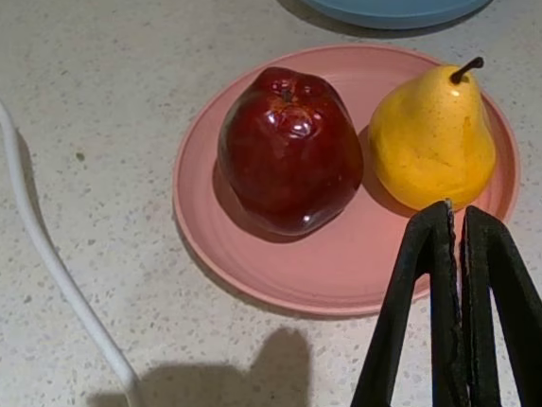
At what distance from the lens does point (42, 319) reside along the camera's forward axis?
0.357 metres

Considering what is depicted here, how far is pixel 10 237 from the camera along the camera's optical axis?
15.57 inches

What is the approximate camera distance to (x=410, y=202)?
335 mm

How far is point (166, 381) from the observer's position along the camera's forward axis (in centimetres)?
32.3

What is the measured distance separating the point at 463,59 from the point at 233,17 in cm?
17.8

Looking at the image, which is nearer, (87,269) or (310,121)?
(310,121)

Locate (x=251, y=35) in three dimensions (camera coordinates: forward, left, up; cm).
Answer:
(48.2, 1.2, 12.4)

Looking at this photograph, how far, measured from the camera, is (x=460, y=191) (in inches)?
12.70

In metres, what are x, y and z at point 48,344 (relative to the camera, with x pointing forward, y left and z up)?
(0.348, 0.115, -0.075)

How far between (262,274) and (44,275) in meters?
0.124

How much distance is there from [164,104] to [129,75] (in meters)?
0.042

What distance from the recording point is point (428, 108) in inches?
11.86

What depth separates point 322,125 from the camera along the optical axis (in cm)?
30.2

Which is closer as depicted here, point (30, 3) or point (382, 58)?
point (382, 58)

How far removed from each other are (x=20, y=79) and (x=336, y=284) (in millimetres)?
284

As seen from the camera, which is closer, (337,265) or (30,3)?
(337,265)

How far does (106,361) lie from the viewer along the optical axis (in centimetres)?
33.6

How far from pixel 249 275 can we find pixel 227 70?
180mm

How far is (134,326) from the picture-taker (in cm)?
34.6

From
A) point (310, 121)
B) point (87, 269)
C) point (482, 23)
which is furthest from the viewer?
point (482, 23)

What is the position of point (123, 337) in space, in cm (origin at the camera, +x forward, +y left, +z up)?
(34.3, 7.6, -7.1)

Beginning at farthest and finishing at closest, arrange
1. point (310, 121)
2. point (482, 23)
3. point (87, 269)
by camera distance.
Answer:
point (482, 23) > point (87, 269) > point (310, 121)

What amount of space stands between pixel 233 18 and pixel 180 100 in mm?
91
